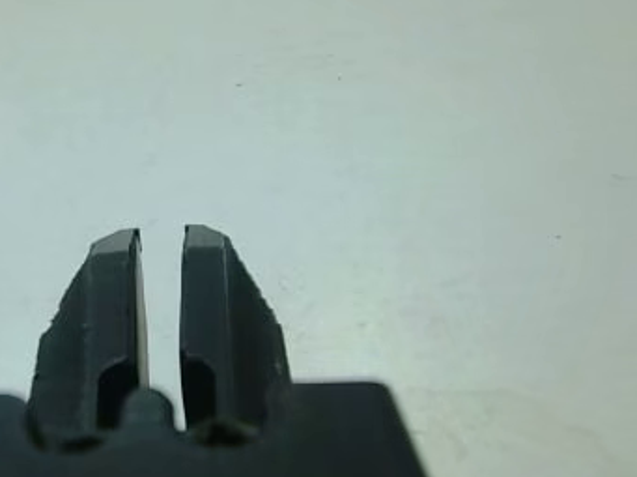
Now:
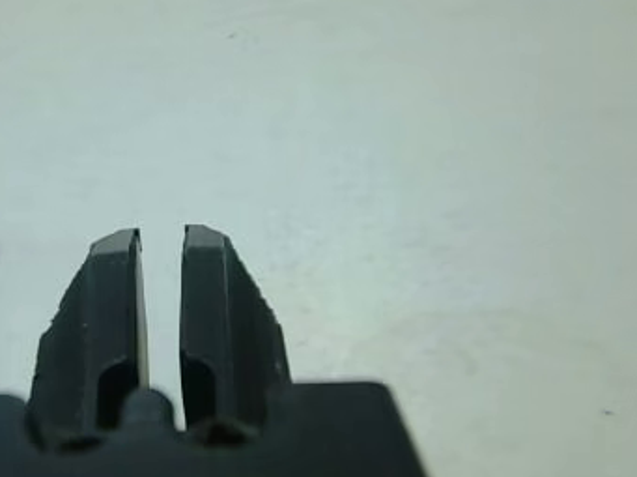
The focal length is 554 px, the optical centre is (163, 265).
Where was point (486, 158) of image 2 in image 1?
[486, 223]
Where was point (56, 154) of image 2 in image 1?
[59, 201]
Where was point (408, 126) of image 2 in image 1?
[408, 186]
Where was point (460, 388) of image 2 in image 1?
[446, 474]
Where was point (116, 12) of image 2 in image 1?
[128, 56]
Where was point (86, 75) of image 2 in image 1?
[94, 121]
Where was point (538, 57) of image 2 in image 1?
[546, 116]
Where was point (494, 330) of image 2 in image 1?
[484, 412]
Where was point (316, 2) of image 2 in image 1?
[324, 52]
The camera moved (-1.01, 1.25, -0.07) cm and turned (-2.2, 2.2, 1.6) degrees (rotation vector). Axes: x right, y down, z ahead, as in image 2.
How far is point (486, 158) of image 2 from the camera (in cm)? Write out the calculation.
Match in image 1: (486, 223)
Lens distortion: small
Without the rotation = (486, 223) rotated by (2.2, -2.2, -1.6) degrees = (458, 194)
Parallax in y = 194 − 158 = 36 px
Pixels from centre = 194 − 265 = -71 px
Depth = (focal length × move down − pixels from centre × move ahead) / parallax = (554 × 1.25 − (-71) × (-0.07)) / 36 = (692.5 − 4.97) / 36 = 687.53 / 36 = 19.1 cm
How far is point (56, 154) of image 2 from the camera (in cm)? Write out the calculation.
Match in image 1: (59, 201)
Lens distortion: small
Without the rotation = (59, 201) rotated by (2.2, -2.2, -1.6) degrees = (34, 182)
Parallax in y = 182 − 154 = 28 px
Pixels from centre = 182 − 265 = -83 px
Depth = (focal length × move down − pixels from centre × move ahead) / parallax = (554 × 1.25 − (-83) × (-0.07)) / 28 = (692.5 − 5.81) / 28 = 686.69 / 28 = 24.5 cm
